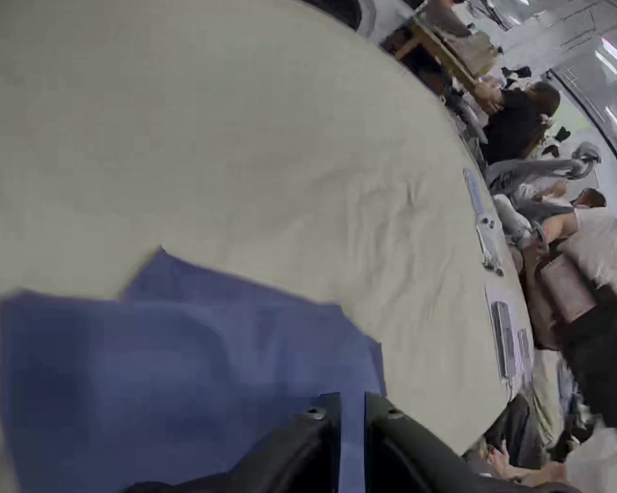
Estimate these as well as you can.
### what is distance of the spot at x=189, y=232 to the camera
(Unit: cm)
Around 14.9 centimeters.

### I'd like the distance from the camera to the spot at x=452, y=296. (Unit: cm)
It's about 31.6 centimeters away.

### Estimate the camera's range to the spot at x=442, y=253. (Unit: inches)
13.3 inches from the camera.

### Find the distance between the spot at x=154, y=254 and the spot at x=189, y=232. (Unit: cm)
Best guess: 2.5 centimeters.

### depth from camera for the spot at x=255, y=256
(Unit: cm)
Looks like 17.1 centimeters.

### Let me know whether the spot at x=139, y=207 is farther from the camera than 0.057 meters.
Yep

